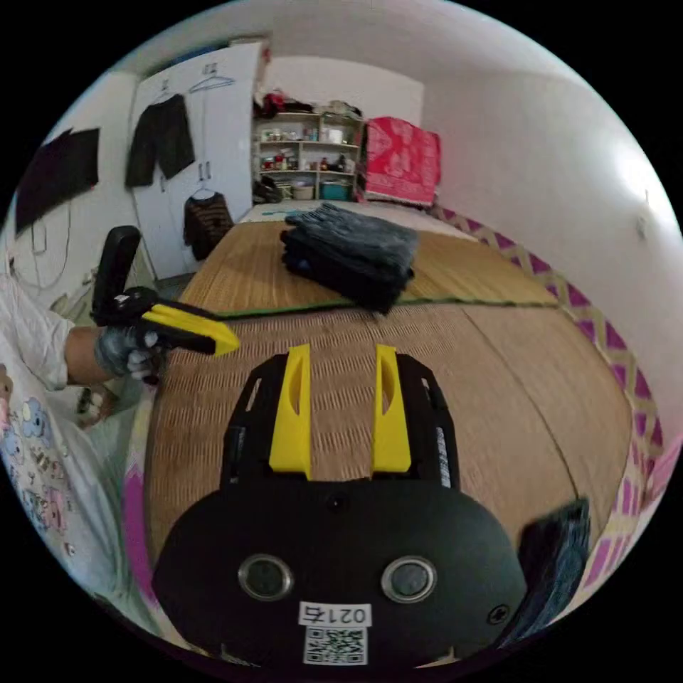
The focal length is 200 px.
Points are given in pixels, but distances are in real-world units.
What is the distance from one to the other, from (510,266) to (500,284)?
66.9cm

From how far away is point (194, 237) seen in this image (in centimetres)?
161.0

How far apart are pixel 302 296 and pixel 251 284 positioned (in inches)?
7.19

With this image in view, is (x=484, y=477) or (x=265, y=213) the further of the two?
(x=265, y=213)

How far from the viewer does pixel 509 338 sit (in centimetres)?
53.2

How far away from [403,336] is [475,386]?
0.20 metres

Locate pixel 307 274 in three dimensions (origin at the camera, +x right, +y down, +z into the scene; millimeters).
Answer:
(-110, -227, 589)

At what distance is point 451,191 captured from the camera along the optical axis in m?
1.71

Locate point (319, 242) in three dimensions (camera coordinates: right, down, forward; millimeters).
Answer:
(-67, -299, 526)

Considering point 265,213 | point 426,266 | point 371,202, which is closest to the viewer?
point 426,266

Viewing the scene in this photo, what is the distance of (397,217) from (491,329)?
1553 millimetres

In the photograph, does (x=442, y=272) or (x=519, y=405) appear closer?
(x=519, y=405)

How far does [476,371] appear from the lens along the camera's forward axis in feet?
1.38

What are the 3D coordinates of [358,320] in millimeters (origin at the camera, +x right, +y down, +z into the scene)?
(38, -68, 492)

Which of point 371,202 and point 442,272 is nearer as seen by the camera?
point 442,272

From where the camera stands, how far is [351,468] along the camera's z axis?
26.7 centimetres

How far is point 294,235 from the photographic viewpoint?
1.729ft

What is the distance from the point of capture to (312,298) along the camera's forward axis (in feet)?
1.76

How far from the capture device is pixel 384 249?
1.710 ft

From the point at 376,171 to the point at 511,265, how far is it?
1720 mm

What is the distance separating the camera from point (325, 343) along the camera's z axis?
431 millimetres

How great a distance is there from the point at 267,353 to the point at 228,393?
0.11 meters

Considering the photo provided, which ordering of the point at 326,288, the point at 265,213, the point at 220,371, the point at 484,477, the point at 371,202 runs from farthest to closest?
the point at 371,202 > the point at 265,213 > the point at 326,288 > the point at 220,371 > the point at 484,477
